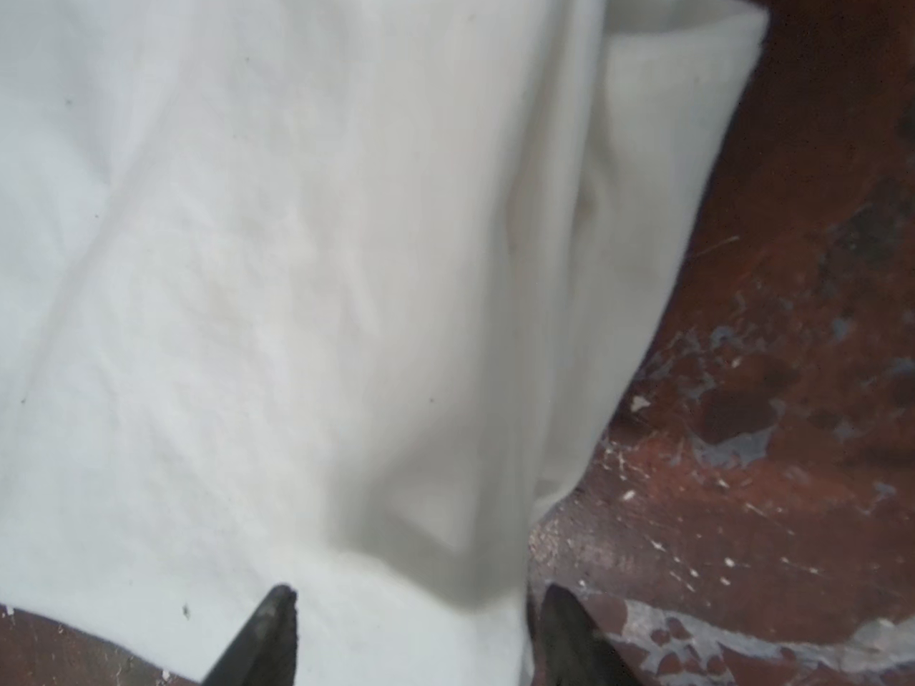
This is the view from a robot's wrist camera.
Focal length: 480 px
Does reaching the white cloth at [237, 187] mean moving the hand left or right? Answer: Left.
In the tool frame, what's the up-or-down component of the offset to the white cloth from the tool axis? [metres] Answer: 0.067 meters up.
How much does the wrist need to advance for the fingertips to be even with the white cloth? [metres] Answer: 0.044 meters.
